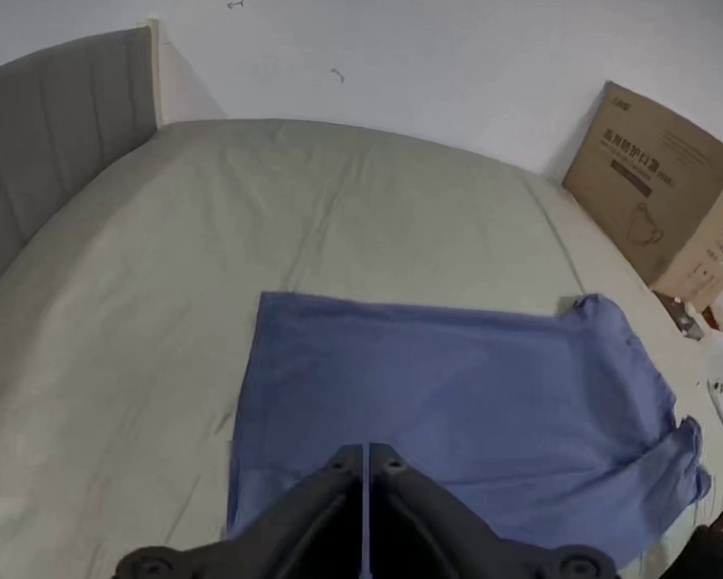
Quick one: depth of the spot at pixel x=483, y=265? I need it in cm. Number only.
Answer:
46.0
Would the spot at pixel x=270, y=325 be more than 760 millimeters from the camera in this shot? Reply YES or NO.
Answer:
NO.
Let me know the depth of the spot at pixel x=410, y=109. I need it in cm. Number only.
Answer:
89.2
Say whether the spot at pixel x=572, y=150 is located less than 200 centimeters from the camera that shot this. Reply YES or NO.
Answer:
YES.
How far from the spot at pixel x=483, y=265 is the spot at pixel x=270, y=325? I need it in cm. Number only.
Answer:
33.4
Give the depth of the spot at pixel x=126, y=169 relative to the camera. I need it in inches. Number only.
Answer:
21.4
